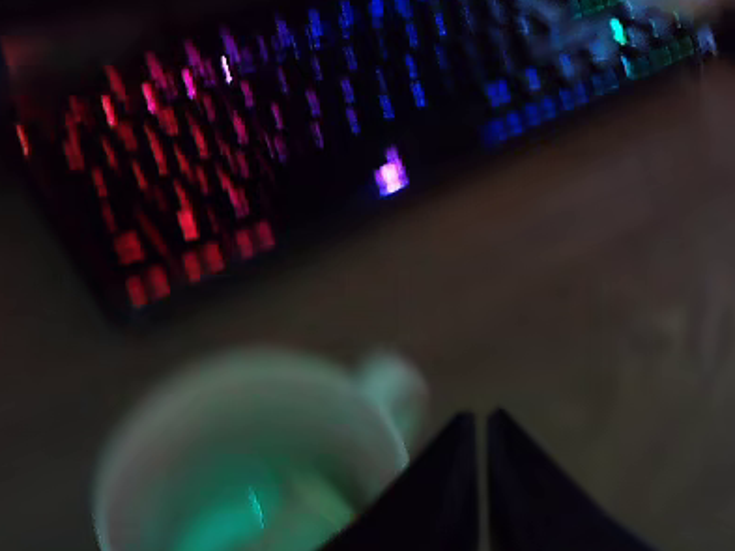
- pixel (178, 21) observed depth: 43.2 cm.
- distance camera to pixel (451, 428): 12.0 cm.
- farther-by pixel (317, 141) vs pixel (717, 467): 6.8 cm.
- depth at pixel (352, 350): 35.7 cm.
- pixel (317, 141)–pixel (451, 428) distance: 28.5 cm.
